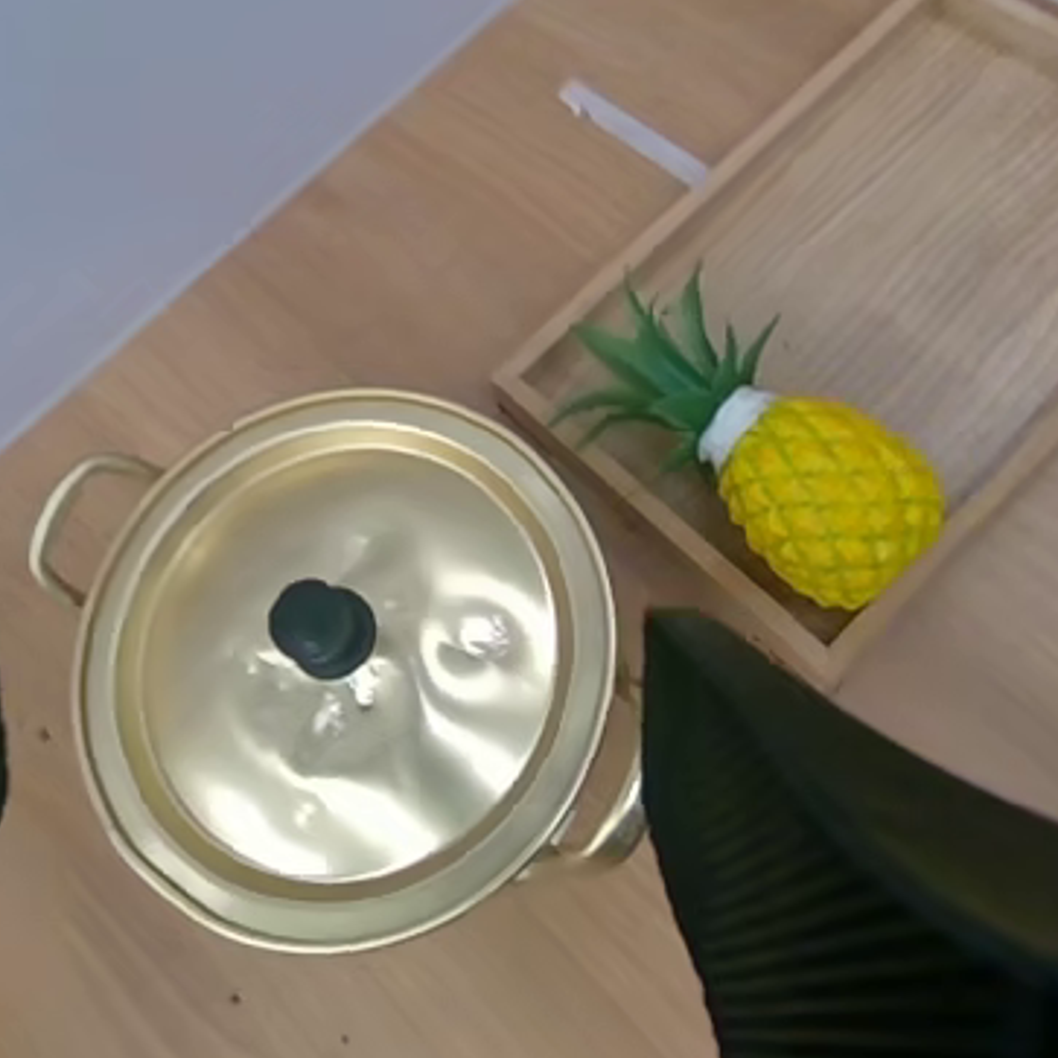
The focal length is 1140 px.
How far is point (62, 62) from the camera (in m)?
0.39
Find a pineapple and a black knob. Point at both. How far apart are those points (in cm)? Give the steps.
Pineapple: pixel (832, 494), depth ≈ 34.0 cm
Black knob: pixel (319, 619), depth ≈ 31.9 cm
Difference in the image plane ≈ 15.5 cm
Depth difference = 34.0 − 31.9 = 2.1 cm
Straight-line distance = √(difference in the image plane² + depth difference²) = √(15.5² + 2.1²) = 15.6 cm
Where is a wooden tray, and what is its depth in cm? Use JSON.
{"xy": [992, 196], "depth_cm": 43.4}
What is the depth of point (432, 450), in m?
0.37
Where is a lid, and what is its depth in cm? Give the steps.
Location: (345, 668)
Edges: (346, 394), (346, 948)
Span in the image = 948 − 394 = 554 px
Actual span ≈ 16.7 cm
Depth = focal length × actual span ÷ span in the image = 1140 × 16.7 ÷ 554 = 34.4 cm
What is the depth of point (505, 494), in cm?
35.8
